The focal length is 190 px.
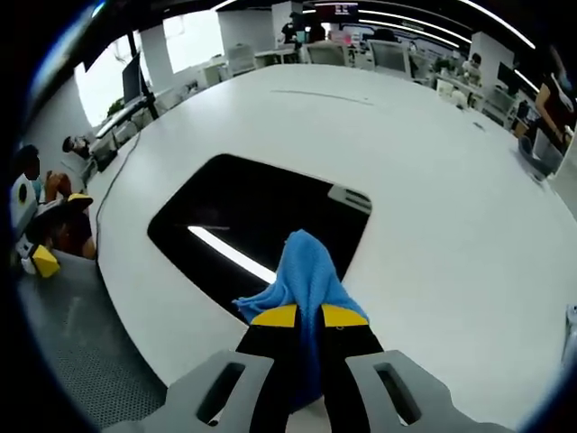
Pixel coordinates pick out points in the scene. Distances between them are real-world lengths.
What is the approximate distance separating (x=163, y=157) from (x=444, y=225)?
0.456 metres

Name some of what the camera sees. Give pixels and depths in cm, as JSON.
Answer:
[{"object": "blue cleaning cloth", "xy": [306, 271], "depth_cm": 12.0}]

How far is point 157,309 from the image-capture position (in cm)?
12.9

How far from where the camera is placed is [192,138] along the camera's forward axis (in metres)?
0.314

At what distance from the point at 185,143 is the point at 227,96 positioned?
0.292 meters

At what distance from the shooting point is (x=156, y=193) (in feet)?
0.736

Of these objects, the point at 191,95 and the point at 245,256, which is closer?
the point at 245,256

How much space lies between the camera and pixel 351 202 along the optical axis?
0.583 ft

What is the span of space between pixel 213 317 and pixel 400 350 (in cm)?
14.7

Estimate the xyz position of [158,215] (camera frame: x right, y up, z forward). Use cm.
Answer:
(-17.5, 0.8, 19.1)

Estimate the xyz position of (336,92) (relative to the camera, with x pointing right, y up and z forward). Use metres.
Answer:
(0.098, 0.336, 0.411)

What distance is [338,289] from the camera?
0.385 ft

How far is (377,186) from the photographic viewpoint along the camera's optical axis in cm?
19.7

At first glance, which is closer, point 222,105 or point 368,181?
point 368,181

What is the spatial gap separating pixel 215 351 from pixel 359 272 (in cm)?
13.0

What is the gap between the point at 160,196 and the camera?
219 millimetres

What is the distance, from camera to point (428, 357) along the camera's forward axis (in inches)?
3.68

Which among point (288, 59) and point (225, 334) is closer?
point (225, 334)
